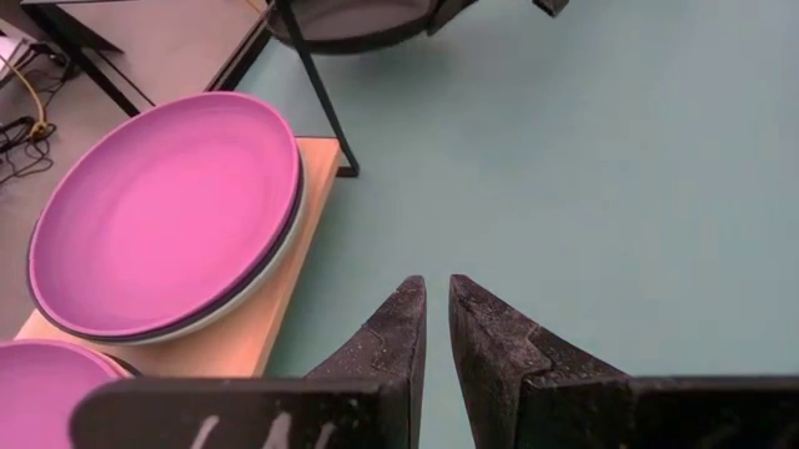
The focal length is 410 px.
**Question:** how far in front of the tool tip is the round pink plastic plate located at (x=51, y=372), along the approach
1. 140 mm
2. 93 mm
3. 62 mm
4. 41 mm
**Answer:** 2

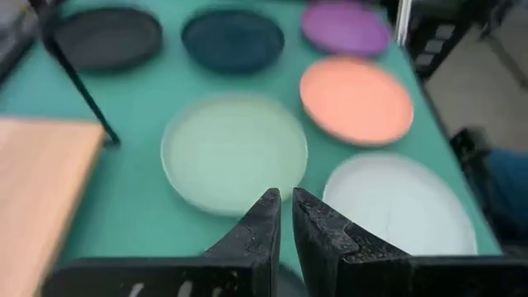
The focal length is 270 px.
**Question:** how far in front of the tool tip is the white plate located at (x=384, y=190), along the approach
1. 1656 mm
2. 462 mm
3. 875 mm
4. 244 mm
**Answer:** 4

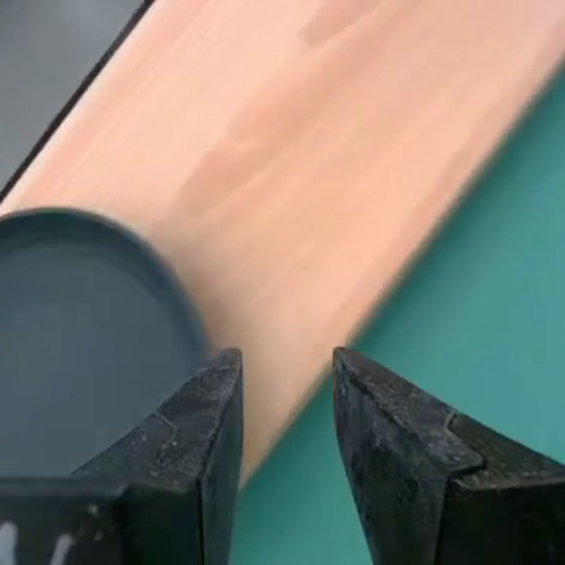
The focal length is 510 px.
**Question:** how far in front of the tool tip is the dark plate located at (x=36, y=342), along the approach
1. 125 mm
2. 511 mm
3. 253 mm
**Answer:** 1

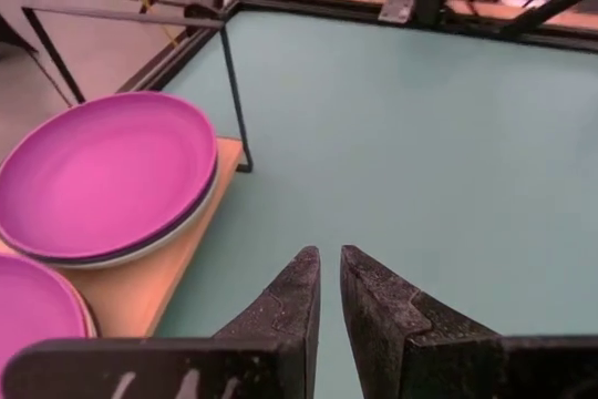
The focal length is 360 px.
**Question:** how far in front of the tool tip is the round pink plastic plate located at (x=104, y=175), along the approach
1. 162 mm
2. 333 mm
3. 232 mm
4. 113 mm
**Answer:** 3

